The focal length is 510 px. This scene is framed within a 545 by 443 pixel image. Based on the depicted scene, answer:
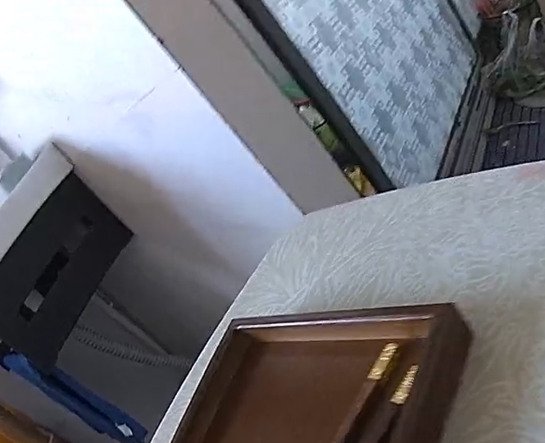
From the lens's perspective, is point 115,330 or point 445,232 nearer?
point 445,232

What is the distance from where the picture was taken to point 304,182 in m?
0.774

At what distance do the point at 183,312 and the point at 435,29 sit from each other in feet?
3.442

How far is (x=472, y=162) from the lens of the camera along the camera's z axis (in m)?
1.289

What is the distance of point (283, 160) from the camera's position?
0.748 m

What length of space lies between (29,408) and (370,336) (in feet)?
3.680

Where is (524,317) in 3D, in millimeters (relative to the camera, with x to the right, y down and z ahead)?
(126, 46, 226)

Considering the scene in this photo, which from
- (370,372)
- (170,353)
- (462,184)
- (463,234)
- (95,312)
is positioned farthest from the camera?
(170,353)

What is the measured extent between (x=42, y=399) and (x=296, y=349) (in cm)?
105.8

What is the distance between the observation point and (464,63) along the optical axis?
1489 millimetres

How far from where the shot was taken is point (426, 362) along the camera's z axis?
0.703 ft

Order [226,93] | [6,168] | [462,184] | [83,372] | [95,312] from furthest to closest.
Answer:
1. [95,312]
2. [83,372]
3. [6,168]
4. [226,93]
5. [462,184]

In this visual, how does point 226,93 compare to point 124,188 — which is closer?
point 226,93

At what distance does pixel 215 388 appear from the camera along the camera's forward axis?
1.073ft

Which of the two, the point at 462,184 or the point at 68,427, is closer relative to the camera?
the point at 462,184

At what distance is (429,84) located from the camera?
1269 millimetres

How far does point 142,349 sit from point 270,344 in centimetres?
98.5

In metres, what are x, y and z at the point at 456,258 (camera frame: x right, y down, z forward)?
(0.112, 0.022, 0.292)

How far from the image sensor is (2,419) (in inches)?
40.06

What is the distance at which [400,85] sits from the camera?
1.148 m

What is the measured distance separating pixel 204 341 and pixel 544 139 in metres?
1.053

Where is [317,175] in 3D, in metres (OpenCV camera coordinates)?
(0.069, -0.072, 0.798)

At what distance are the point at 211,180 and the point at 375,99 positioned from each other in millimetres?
457
